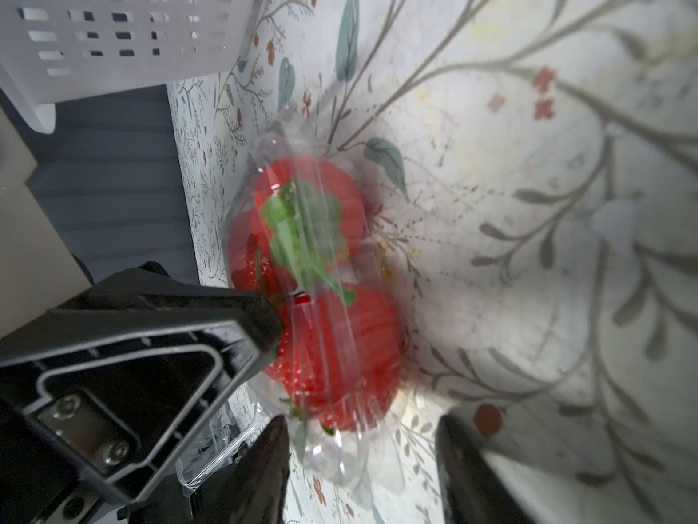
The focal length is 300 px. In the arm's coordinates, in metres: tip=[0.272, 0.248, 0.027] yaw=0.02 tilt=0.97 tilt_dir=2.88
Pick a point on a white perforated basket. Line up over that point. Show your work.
White perforated basket: pixel (60, 50)
Spot straight below the gripper: (367, 432)
Error right in the picture ~ -0.124 m
Error up in the picture ~ 0.121 m
Picture right, in the arm's axes = (cos(yaw), sin(yaw)) = (cos(0.02), sin(0.02)) = (1.000, 0.020)
Picture up, in the arm's axes = (-sin(yaw), cos(yaw)) = (-0.020, 1.000)
Move = error right * picture right + error up * picture up = -0.124 * (1.000, 0.020) + 0.121 * (-0.020, 1.000) = (-0.126, 0.119) m
Target = tip + move = (0.272, 0.248) + (-0.126, 0.119) = (0.146, 0.367) m
Distance to move = sqrt((-0.126)**2 + 0.119**2) = 0.173 m
Lined up before the move (within 0.02 m)? 0.173 >= 0.02, so no
